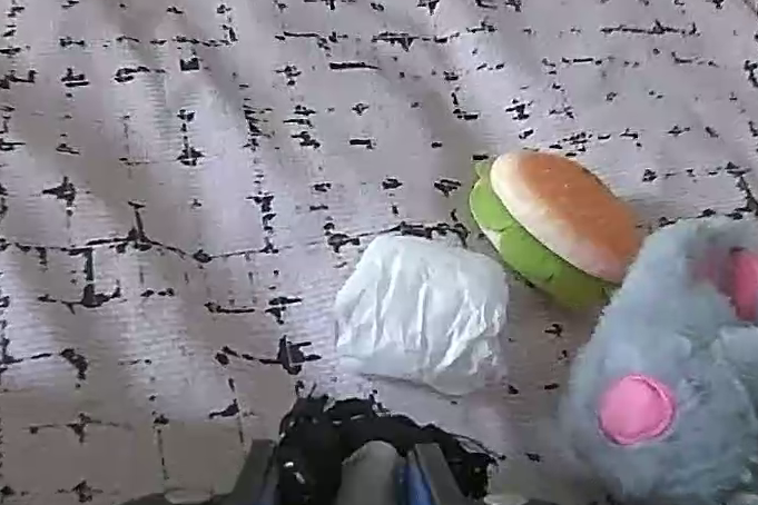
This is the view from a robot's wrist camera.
1. To approach the grey-blue plush mouse at (x=717, y=369) from the side facing the plush hamburger at (x=555, y=225), do I come in from the left or right, in the camera view?
Left
2. Which way, left or right, should the robot turn its wrist to bring the plush hamburger at (x=555, y=225) to the middle of the picture?
Right
